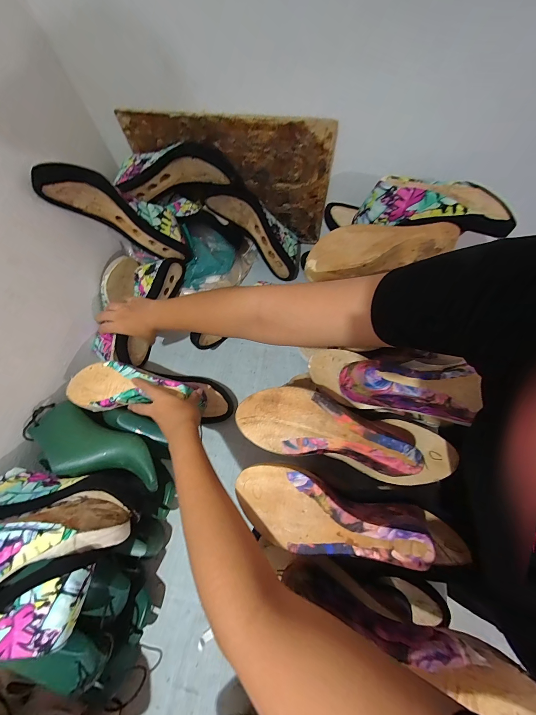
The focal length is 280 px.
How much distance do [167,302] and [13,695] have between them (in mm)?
572

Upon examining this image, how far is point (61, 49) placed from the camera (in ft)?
1.370

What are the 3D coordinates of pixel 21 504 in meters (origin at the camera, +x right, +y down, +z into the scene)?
(-0.326, 0.193, 0.370)

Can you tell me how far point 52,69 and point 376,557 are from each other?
2.643ft

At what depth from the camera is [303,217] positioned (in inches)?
24.10

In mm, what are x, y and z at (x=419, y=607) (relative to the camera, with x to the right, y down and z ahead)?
(222, 365, 410)

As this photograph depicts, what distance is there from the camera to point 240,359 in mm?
588

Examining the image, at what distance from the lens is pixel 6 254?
391 millimetres

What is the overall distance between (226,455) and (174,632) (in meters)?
0.270

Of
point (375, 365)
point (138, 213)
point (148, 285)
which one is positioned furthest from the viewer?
point (148, 285)

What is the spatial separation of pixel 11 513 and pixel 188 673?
35.2 cm

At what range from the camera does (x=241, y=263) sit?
643mm

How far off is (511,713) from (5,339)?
26.35 inches

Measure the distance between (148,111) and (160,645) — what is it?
858 millimetres

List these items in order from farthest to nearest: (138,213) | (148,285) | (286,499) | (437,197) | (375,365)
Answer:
(148,285) → (138,213) → (437,197) → (375,365) → (286,499)

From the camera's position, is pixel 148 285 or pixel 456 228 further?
pixel 148 285

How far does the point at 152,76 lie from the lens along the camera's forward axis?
0.411m

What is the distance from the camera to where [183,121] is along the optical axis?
46.9cm

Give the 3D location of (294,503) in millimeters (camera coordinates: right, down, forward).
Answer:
(28, 154, 296)

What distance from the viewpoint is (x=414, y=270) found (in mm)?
242

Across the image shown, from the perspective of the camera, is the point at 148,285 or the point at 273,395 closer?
the point at 273,395

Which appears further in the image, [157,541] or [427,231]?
[157,541]

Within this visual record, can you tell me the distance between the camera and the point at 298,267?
606 millimetres
